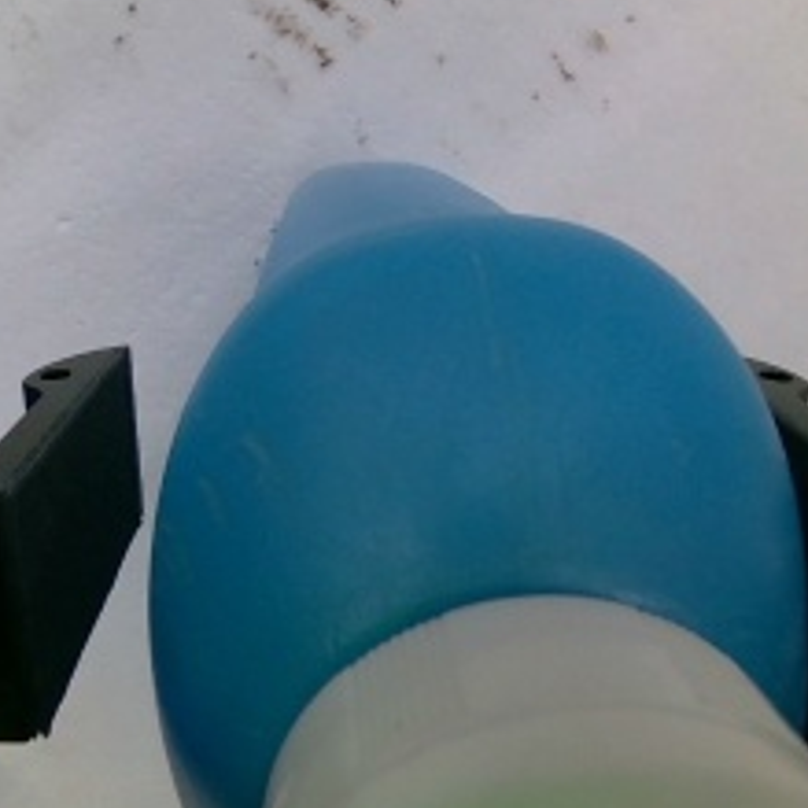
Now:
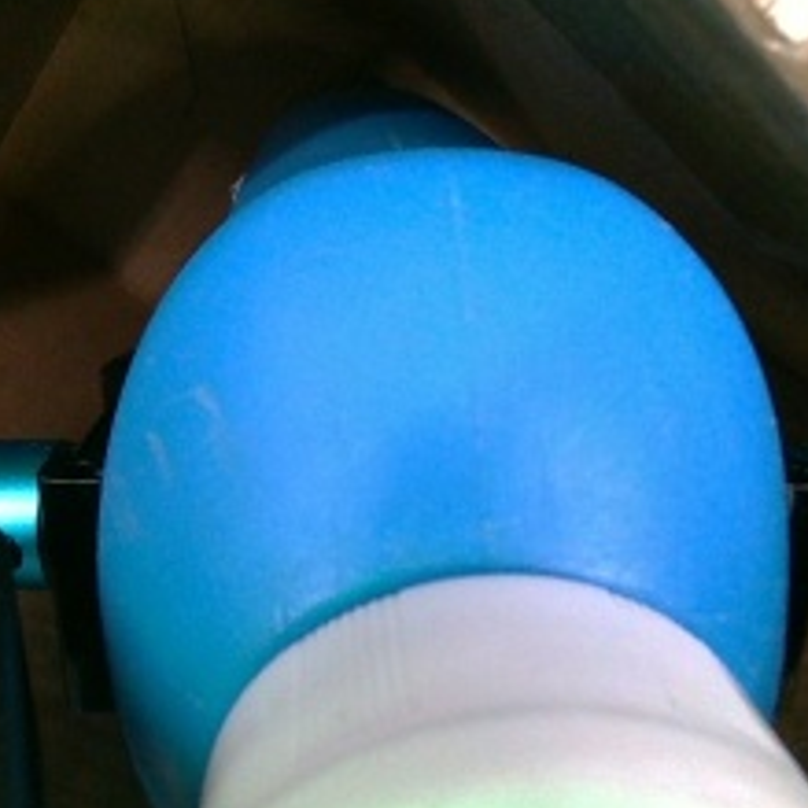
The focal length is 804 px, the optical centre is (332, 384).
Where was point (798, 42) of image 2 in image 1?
out of view
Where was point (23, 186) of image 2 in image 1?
out of view
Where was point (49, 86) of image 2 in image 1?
out of view
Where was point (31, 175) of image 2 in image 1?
out of view
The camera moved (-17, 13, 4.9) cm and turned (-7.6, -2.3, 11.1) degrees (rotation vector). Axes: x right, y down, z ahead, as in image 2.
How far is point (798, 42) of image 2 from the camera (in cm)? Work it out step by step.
Match in image 1: out of view, so can't triangulate
Depth by eye ≈ 4.6 cm
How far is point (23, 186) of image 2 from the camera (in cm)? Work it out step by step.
Match in image 1: out of view, so can't triangulate
Depth by eye ≈ 20.2 cm
